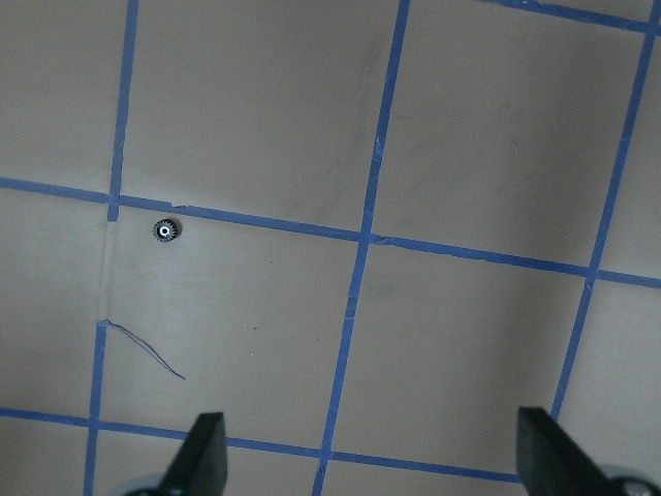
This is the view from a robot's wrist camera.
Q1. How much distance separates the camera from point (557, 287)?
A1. That's 494 millimeters.

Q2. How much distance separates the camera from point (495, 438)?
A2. That's 523 millimeters.

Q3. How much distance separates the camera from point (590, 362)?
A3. That's 510 millimeters.

